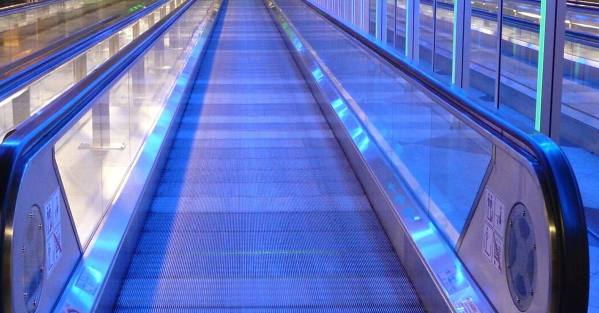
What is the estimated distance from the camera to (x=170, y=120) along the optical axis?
24.2ft

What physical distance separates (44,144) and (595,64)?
229 inches

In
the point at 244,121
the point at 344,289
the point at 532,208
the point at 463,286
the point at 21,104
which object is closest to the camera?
the point at 532,208

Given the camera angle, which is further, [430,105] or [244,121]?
[244,121]

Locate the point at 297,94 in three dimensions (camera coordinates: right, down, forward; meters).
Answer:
(-0.02, -0.77, 10.43)

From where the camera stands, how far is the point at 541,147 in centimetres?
258

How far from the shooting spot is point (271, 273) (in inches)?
172

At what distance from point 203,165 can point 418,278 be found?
310 cm

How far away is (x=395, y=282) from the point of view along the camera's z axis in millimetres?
4219

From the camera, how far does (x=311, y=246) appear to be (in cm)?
477

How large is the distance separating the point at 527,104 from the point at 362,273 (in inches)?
157

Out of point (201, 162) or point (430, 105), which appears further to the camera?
point (201, 162)

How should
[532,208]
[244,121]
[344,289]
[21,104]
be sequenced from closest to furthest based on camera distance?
[532,208] < [344,289] < [21,104] < [244,121]

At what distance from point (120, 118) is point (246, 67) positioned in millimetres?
7835

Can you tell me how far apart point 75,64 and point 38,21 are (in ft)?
18.4

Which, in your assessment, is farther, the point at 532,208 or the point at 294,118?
the point at 294,118

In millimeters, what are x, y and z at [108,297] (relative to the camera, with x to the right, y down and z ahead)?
(-841, 624, 3645)

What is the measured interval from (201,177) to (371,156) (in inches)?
52.9

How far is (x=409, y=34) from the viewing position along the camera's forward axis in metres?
10.2

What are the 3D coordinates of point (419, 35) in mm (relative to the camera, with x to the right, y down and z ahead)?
(1603, -1621, 11410)

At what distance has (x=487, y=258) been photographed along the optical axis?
3187mm

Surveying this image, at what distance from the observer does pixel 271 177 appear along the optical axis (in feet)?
20.9

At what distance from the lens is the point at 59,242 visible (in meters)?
3.10
